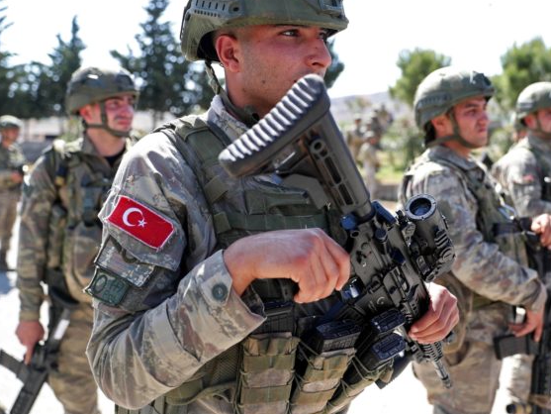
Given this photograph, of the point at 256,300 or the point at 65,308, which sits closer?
the point at 256,300

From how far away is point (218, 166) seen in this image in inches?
58.0

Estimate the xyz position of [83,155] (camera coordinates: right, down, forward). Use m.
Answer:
(-1.11, -0.30, 3.45)

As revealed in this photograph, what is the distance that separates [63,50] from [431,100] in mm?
33985

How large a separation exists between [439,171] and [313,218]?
161cm

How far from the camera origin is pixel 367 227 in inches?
56.8

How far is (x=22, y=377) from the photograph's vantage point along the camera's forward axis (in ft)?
10.7

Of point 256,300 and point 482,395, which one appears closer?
point 256,300

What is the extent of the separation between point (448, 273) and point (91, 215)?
1.95 metres

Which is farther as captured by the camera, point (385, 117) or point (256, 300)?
point (385, 117)

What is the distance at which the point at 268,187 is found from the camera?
152cm

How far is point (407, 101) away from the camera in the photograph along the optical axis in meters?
40.4

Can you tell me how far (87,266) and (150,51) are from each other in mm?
35206

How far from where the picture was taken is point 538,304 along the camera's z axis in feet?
9.87

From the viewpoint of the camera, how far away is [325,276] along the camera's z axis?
1218 mm

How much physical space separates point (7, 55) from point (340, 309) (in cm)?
3633

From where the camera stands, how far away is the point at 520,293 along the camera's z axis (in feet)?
9.63

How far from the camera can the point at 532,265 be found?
10.8 feet

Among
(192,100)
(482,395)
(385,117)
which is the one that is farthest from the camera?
(192,100)

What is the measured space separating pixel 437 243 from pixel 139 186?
32.8 inches

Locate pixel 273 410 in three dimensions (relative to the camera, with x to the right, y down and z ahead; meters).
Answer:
(0.00, 0.51, 1.49)

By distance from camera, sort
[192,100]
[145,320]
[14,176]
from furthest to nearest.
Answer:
[192,100], [14,176], [145,320]

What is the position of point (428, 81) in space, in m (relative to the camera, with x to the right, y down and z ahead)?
(0.89, -0.72, 3.39)
